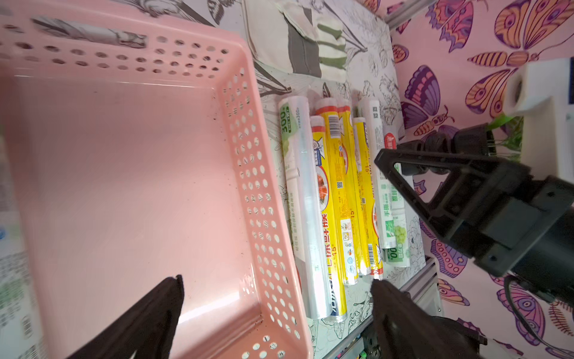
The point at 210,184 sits 9.9 inches from the camera.
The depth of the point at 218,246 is 9.7 inches.
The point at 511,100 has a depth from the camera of 18.6 inches.
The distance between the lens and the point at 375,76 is 21.4 inches.
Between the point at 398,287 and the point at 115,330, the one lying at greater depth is the point at 398,287.
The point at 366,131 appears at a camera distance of 16.0 inches.
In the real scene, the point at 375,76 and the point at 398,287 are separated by 19.9 inches, point to point.
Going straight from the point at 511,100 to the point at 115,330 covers 29.8 inches.
